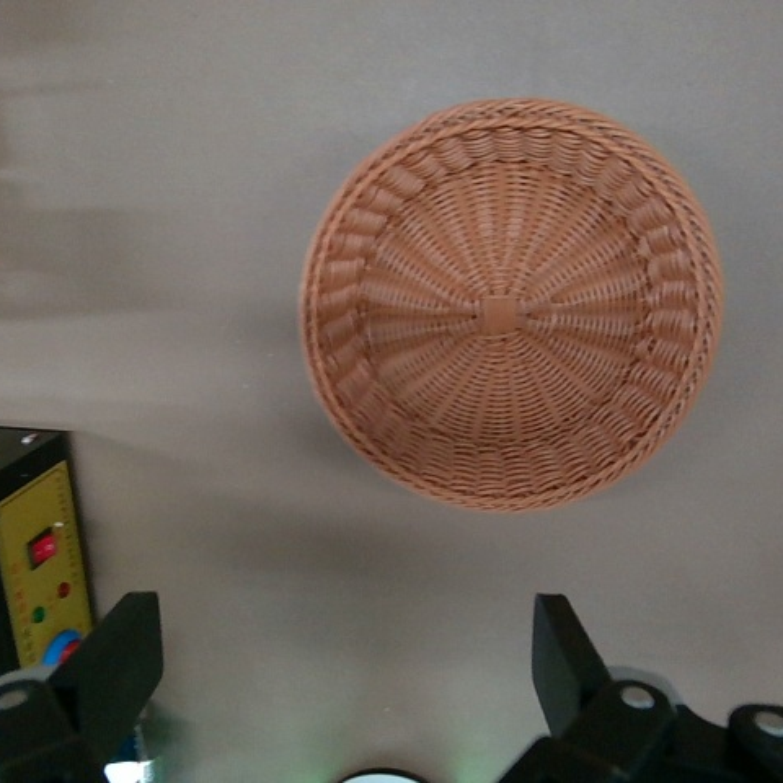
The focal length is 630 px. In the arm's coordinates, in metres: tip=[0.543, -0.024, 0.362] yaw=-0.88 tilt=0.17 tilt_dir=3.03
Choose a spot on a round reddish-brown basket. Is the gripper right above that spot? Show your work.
Round reddish-brown basket: pixel (513, 292)
Going straight down, the gripper lands at: (435, 340)
Error right in the image ≈ 0.057 m
Error up in the image ≈ 0.038 m
Image right, in the arm's axes = (cos(yaw), sin(yaw)) = (cos(-0.88), sin(-0.88)) = (0.637, -0.771)
Image up, in the arm's axes = (-sin(yaw), cos(yaw)) = (0.771, 0.637)
Move = error right * image right + error up * image up = 0.057 * (0.637, -0.771) + 0.038 * (0.771, 0.637) = (0.066, -0.020) m
New position = tip + move = (0.543, -0.024) + (0.066, -0.020) = (0.609, -0.044) m
Length of the move = sqrt(0.066^2 + (-0.020)^2) = 0.069 m
Lined up (within 0.02 m)? 0.069 >= 0.02, so no
